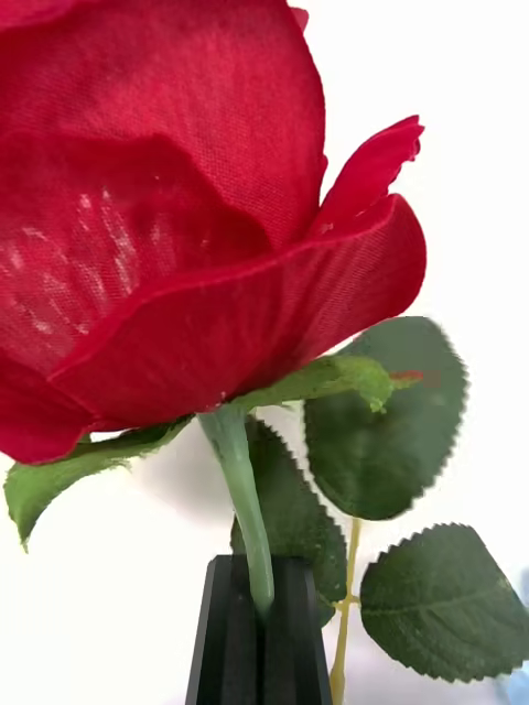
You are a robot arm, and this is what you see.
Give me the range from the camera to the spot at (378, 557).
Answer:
~0.147 metres
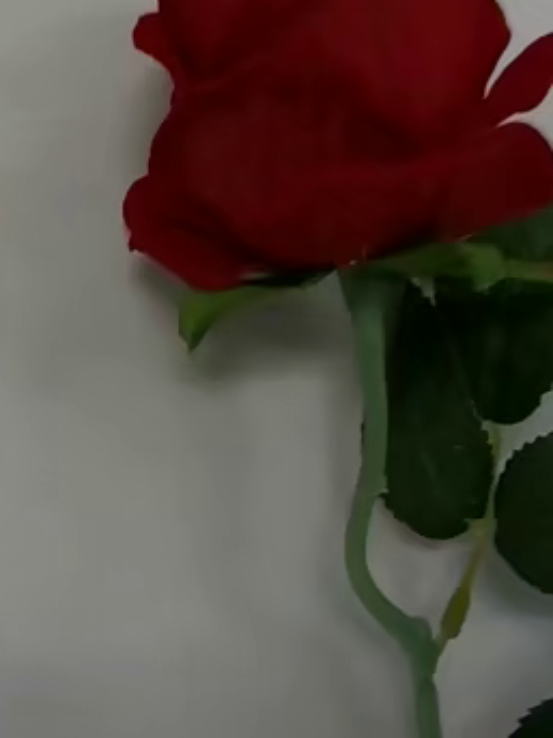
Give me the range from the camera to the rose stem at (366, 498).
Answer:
~0.196 metres
